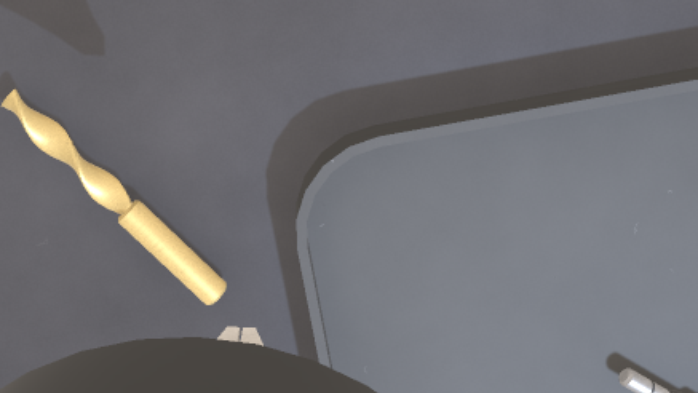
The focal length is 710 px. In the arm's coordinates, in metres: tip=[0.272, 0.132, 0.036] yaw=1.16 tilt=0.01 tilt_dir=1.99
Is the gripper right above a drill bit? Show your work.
Drill bit: pixel (122, 205)
Spot straight below the gripper: (259, 216)
Gap right in the image ~ -0.045 m
Gap up in the image ~ 0.005 m
Image right, in the arm's axes = (cos(yaw), sin(yaw)) = (cos(1.16), sin(1.16)) = (0.399, 0.917)
Image up, in the arm's axes = (-sin(yaw), cos(yaw)) = (-0.917, 0.399)
Move = gap right * image right + gap up * image up = -0.045 * (0.399, 0.917) + 0.005 * (-0.917, 0.399) = (-0.023, -0.039) m
New position = tip + move = (0.272, 0.132) + (-0.023, -0.039) = (0.249, 0.093) m
Length of the move = sqrt((-0.023)**2 + (-0.039)**2) = 0.045 m
Lined up (within 0.02 m)? 0.045 >= 0.02, so no
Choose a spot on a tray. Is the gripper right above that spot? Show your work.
Tray: pixel (513, 258)
Spot straight below the gripper: (259, 216)
Gap right in the image ~ 0.085 m
Gap up in the image ~ -0.011 m
Image right, in the arm's axes = (cos(yaw), sin(yaw)) = (cos(1.16), sin(1.16)) = (0.399, 0.917)
Image up, in the arm's axes = (-sin(yaw), cos(yaw)) = (-0.917, 0.399)
Move = gap right * image right + gap up * image up = 0.085 * (0.399, 0.917) + (-0.011) * (-0.917, 0.399) = (0.044, 0.074) m
New position = tip + move = (0.272, 0.132) + (0.044, 0.074) = (0.316, 0.206) m
Length of the move = sqrt(0.044**2 + 0.074**2) = 0.086 m
Lined up (within 0.02 m)? 0.086 >= 0.02, so no
